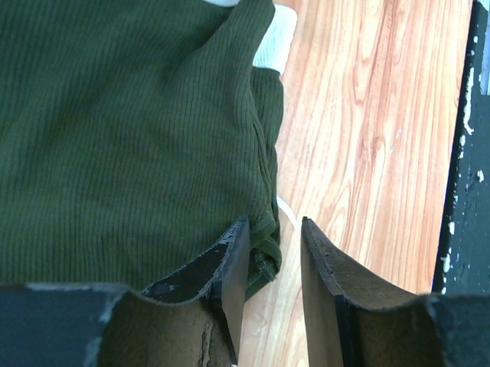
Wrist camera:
- Which way, and how far, should the hand shift sideways to be centered on the green fabric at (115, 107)? Use a full sentence.
- The left-right offset of the green fabric with respect to the end effector is 6.9 centimeters left.
- What's the distance from my viewpoint to the green fabric? Use a full sentence.
- The camera sees the green fabric at a depth of 14.1 centimeters.
